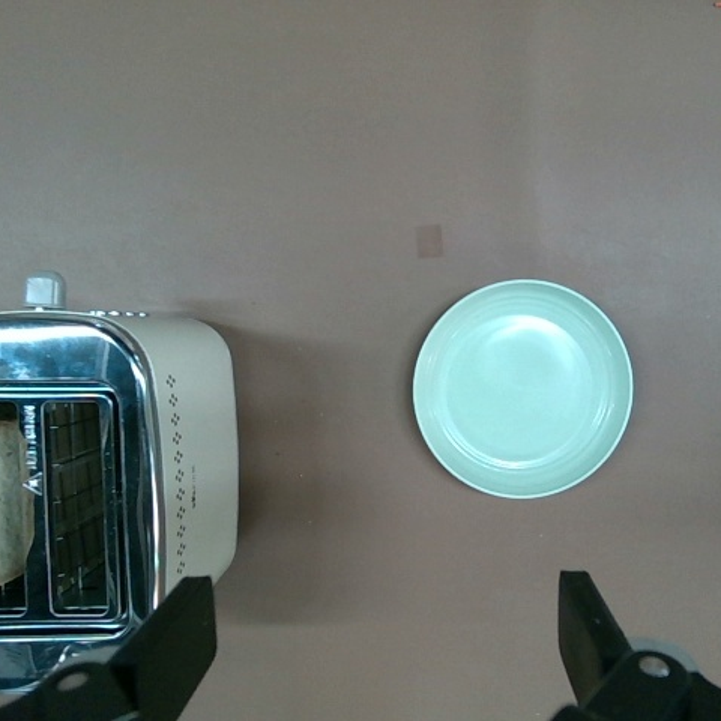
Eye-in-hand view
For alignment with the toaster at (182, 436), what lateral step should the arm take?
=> Left: 16.2 cm
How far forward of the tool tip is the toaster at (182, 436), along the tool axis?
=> Approximately 24.3 cm
